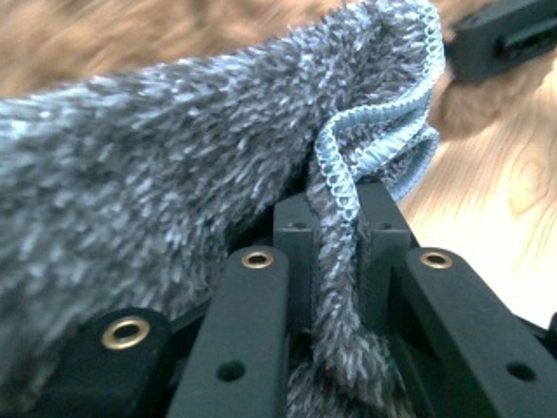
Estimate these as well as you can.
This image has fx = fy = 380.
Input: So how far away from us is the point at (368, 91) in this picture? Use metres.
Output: approximately 0.119 metres
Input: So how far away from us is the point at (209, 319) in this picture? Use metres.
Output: approximately 0.061 metres
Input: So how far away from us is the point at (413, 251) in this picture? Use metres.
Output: approximately 0.077 metres
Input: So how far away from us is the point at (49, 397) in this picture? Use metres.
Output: approximately 0.050 metres
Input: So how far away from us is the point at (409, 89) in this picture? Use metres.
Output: approximately 0.115 metres
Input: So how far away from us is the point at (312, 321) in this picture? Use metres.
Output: approximately 0.087 metres
